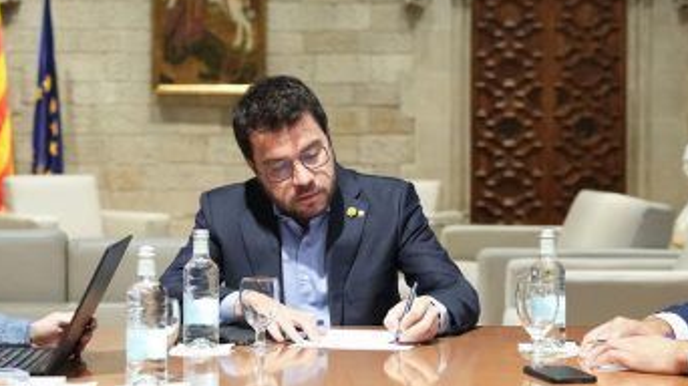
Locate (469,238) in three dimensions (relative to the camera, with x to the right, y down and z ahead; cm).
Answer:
(75, 27, 926)

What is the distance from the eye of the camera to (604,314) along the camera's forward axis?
5.72m

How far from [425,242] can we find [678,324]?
76cm

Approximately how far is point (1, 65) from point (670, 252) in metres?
5.36

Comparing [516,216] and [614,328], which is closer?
[614,328]

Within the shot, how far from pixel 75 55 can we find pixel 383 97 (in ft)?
7.45

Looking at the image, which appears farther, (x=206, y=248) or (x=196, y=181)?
(x=196, y=181)

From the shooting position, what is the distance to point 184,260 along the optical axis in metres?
3.66

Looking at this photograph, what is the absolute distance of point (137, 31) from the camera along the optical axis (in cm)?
1129

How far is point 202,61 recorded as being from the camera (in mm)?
11276

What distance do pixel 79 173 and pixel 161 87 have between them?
874 mm

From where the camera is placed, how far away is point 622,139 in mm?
11662

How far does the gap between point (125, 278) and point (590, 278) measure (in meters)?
1.93

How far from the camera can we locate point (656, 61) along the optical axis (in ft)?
37.6

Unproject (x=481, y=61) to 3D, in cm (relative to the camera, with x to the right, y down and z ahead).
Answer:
(103, -98, 1160)

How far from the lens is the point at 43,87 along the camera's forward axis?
35.6 ft

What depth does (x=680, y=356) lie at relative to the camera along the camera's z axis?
2.80 m

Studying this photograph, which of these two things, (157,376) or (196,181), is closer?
(157,376)

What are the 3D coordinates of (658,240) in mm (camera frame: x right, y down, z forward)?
(1479, 222, 7338)

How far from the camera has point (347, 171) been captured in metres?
3.90

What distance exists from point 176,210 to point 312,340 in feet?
26.8
